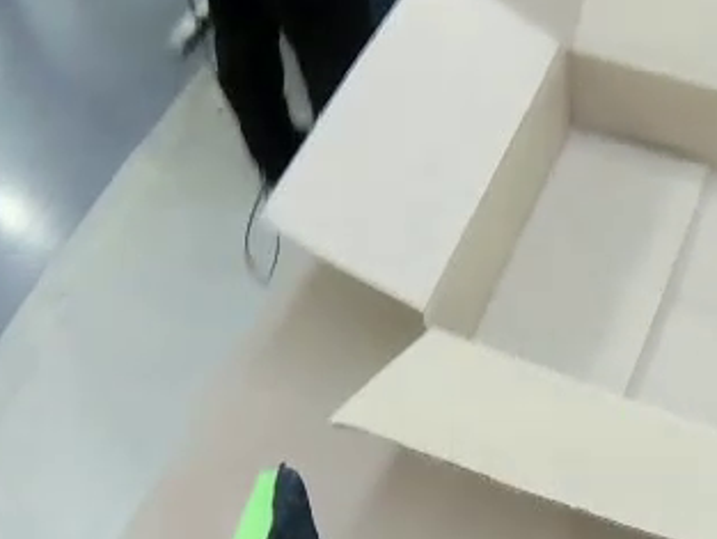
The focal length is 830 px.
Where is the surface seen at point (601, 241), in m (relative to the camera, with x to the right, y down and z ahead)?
(0.189, -0.021, 0.629)

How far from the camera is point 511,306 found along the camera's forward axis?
2.040 feet

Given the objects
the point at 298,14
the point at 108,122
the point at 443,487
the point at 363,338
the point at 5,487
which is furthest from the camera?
the point at 108,122

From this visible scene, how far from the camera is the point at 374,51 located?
0.568 metres

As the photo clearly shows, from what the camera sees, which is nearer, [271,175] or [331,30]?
[331,30]

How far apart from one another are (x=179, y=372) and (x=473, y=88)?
1.242 meters

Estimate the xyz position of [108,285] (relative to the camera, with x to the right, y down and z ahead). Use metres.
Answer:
(-0.568, 0.040, 1.827)

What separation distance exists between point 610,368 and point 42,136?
1.897 meters

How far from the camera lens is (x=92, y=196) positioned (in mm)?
1964

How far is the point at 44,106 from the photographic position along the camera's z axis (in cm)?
216.2

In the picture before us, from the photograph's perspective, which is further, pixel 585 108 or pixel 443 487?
pixel 585 108

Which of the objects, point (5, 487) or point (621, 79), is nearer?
point (621, 79)

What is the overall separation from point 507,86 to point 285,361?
0.268 metres

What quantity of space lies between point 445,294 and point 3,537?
143.3 centimetres

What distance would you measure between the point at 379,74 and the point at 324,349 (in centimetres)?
21.5

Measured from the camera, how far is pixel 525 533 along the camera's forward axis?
54.1cm

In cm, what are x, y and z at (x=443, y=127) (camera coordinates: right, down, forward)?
(5.7, -9.7, 56.0)

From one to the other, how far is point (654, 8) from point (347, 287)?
32.3 centimetres

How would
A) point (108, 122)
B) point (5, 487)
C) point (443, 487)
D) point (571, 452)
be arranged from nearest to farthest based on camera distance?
1. point (571, 452)
2. point (443, 487)
3. point (5, 487)
4. point (108, 122)

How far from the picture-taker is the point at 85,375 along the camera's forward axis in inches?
68.06

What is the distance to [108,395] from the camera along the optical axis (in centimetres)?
169.3

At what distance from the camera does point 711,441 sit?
439 mm

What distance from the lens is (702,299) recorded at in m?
0.587
